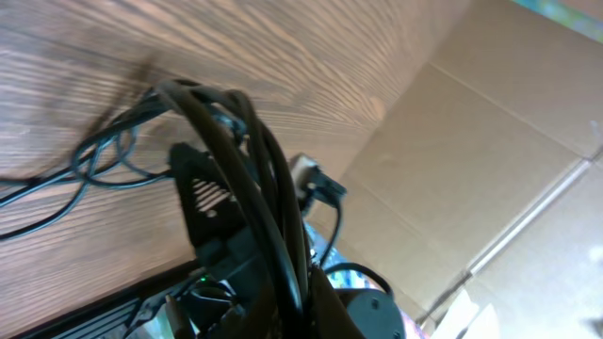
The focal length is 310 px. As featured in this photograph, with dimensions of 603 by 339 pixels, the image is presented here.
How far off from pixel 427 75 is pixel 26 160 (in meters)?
0.86

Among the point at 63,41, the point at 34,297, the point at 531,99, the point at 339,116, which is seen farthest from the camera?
the point at 531,99

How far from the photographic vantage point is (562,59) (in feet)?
2.32

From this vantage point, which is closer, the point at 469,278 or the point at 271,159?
the point at 271,159

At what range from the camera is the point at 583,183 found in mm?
706

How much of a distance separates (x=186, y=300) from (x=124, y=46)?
373mm

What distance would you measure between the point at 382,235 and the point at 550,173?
446mm

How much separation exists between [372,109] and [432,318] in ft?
2.03

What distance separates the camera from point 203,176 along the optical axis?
9.56 inches

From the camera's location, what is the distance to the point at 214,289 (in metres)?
0.46

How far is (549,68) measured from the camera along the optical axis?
0.72 metres

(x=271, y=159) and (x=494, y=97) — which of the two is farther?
(x=494, y=97)

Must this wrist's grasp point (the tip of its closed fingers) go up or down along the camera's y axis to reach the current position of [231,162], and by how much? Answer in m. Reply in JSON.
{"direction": "up", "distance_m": 0.035}

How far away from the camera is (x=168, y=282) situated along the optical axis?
429mm

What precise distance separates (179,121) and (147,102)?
47 millimetres

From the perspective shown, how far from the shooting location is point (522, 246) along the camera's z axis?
2.507 ft

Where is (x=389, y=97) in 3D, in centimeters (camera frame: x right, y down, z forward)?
(21.9, -18.3, 77.1)

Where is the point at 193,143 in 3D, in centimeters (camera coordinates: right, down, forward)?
(-11.0, -2.6, 30.8)

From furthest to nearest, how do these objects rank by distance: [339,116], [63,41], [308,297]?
[339,116], [63,41], [308,297]

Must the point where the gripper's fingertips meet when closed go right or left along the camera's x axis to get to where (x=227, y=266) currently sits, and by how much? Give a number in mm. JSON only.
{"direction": "left", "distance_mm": 51}

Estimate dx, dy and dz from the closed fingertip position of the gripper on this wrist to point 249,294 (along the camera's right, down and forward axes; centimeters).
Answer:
(-4.0, 6.2, 14.0)

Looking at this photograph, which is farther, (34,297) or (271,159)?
(34,297)

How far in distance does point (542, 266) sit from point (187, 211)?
0.88 meters

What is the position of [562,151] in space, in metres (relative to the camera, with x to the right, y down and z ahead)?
(0.617, -0.044, 0.718)

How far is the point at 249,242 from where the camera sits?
0.726ft

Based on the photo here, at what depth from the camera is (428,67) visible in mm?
831

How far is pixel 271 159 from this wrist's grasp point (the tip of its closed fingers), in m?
0.04
